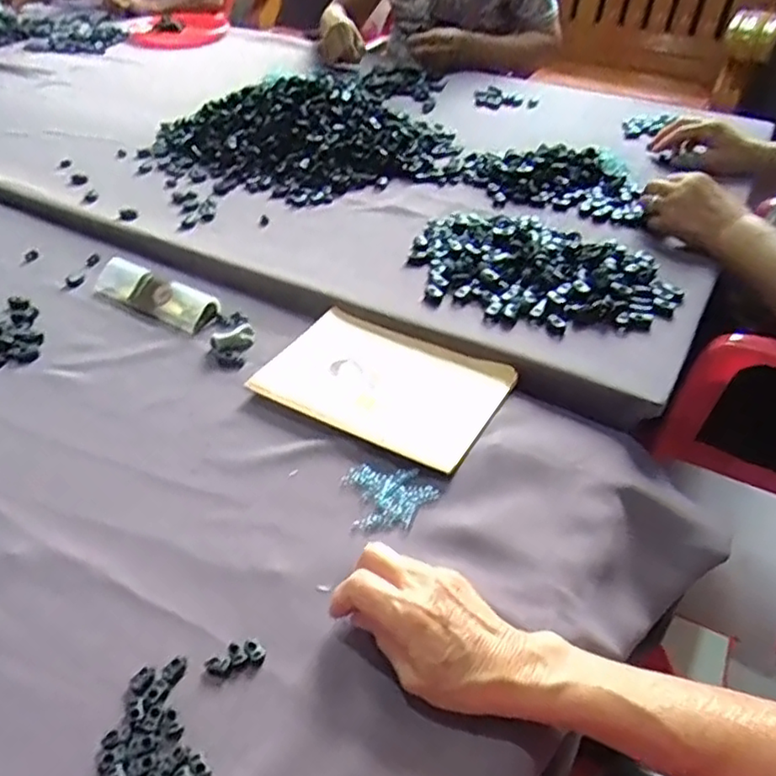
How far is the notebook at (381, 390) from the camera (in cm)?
57.5
